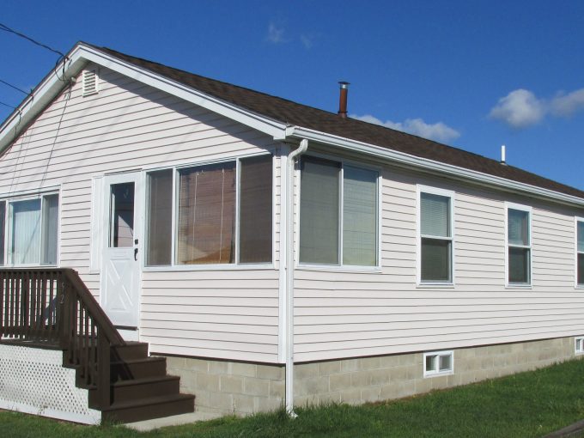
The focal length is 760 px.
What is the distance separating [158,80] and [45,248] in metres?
3.64

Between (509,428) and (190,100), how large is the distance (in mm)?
5429

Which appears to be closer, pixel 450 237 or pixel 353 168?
pixel 353 168

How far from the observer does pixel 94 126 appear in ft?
37.0

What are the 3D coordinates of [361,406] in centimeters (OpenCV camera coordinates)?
(85, 231, 942)

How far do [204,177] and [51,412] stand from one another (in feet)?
11.2

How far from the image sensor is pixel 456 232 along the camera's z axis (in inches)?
460

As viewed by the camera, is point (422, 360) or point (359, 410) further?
point (422, 360)

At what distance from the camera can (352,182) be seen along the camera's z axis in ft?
32.0

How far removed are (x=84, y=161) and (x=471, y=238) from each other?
6064 millimetres

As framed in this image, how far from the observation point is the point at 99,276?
1088 centimetres

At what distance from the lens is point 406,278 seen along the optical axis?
34.8 feet

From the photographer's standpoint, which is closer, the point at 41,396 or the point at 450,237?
the point at 41,396

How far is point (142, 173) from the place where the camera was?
412 inches

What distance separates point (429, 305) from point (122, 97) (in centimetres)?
532

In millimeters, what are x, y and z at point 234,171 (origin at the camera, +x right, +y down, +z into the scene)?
(-714, -587, 9422)

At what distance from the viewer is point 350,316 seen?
377 inches

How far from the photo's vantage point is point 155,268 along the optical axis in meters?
10.1

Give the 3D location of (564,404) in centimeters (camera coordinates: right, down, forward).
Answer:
(347, 236, 974)

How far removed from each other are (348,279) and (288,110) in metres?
2.52

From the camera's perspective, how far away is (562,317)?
14.8 meters
